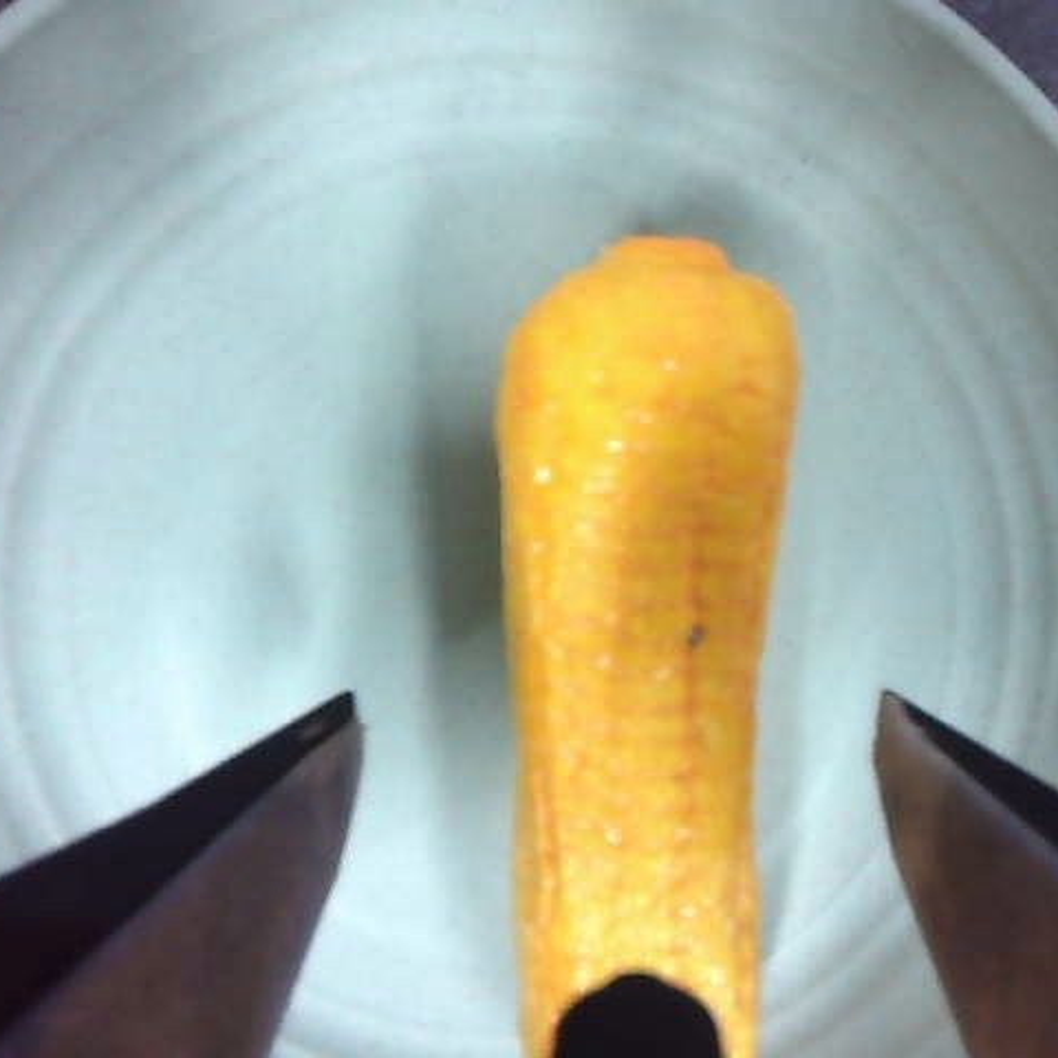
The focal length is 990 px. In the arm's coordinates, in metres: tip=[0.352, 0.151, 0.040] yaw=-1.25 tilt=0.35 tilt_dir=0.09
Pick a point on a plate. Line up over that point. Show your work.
Plate: pixel (230, 243)
Spot straight below the gripper: (620, 718)
Error right in the picture ≈ -0.057 m
Error up in the picture ≈ 0.066 m
Picture right, in the arm's axes = (cos(yaw), sin(yaw)) = (cos(-1.25), sin(-1.25)) = (0.315, -0.949)
Picture up, in the arm's axes = (-sin(yaw), cos(yaw)) = (0.949, 0.315)
Move = error right * picture right + error up * picture up = -0.057 * (0.315, -0.949) + 0.066 * (0.949, 0.315) = (0.045, 0.075) m
Goal = tip + move = (0.352, 0.151) + (0.045, 0.075) = (0.397, 0.226) m
Distance to move = sqrt(0.045^2 + 0.075^2) = 0.087 m
Lined up already (within 0.02 m)? 0.087 >= 0.02, so no
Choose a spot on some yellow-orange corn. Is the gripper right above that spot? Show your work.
Yellow-orange corn: pixel (644, 406)
Spot straight below the gripper: (620, 718)
Error right in the picture ≈ 0.001 m
Error up in the picture ≈ 0.042 m
Picture right, in the arm's axes = (cos(yaw), sin(yaw)) = (cos(-1.25), sin(-1.25)) = (0.315, -0.949)
Picture up, in the arm's axes = (-sin(yaw), cos(yaw)) = (0.949, 0.315)
Move = error right * picture right + error up * picture up = 0.001 * (0.315, -0.949) + 0.042 * (0.949, 0.315) = (0.040, 0.012) m
Goal = tip + move = (0.352, 0.151) + (0.040, 0.012) = (0.392, 0.163) m
Distance to move = sqrt(0.040^2 + 0.012^2) = 0.042 m
Lined up (within 0.02 m)? 0.042 >= 0.02, so no
